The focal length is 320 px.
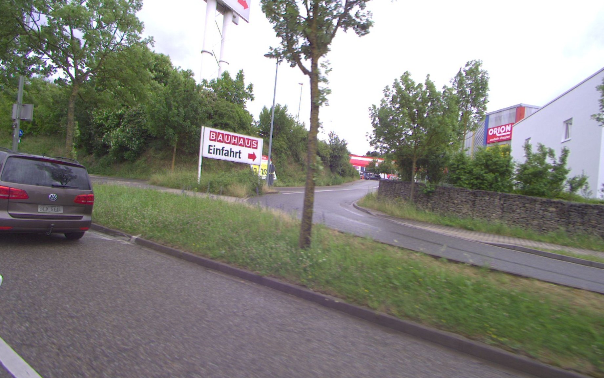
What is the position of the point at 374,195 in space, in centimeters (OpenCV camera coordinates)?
(472, 40, 2100)

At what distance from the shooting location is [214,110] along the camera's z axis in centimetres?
2850

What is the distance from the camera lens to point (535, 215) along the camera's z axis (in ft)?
38.5

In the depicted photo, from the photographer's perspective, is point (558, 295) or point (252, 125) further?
point (252, 125)

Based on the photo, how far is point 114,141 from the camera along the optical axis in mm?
26288

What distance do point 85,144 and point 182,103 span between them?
37.8 ft

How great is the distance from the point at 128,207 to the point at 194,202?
1846 mm

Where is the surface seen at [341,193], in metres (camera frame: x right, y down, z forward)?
(3.26, 0.39, 26.48)

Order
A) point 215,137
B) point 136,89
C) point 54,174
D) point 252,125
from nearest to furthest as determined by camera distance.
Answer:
1. point 54,174
2. point 136,89
3. point 215,137
4. point 252,125

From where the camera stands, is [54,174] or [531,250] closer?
[54,174]

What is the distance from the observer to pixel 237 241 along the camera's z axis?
6487 millimetres

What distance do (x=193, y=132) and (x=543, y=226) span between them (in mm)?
22206

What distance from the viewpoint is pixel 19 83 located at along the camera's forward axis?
55.0ft

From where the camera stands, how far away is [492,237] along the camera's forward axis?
10402 mm

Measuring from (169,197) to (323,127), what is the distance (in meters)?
7.05

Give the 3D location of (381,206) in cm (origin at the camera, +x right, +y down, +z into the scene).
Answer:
(383, 83, 1551)

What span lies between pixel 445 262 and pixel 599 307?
192cm

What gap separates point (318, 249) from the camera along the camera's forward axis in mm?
5772

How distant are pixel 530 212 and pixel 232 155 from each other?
13871 mm

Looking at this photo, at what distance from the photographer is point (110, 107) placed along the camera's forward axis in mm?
13382

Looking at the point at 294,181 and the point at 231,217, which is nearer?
the point at 231,217

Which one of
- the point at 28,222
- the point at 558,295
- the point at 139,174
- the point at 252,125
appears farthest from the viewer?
the point at 252,125

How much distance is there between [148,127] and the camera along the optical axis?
2336 cm
